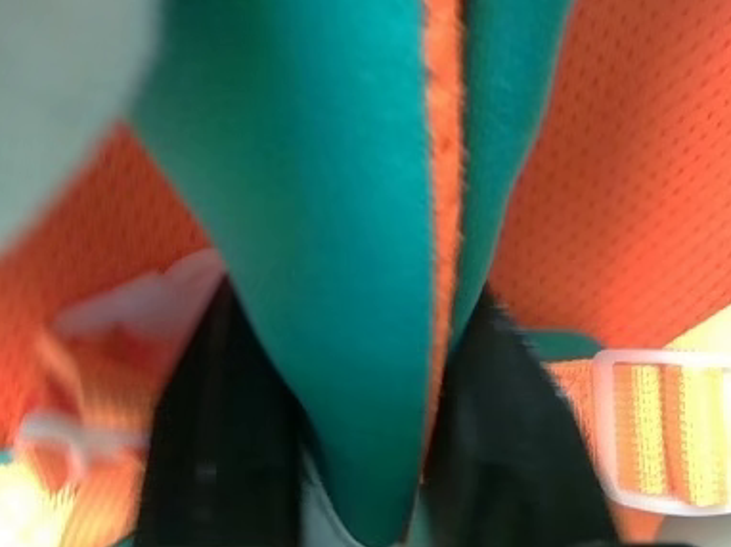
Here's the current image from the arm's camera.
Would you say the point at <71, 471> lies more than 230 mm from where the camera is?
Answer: No
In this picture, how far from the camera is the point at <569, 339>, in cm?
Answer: About 14.9 cm.
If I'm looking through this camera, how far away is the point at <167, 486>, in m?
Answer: 0.078 m or so.
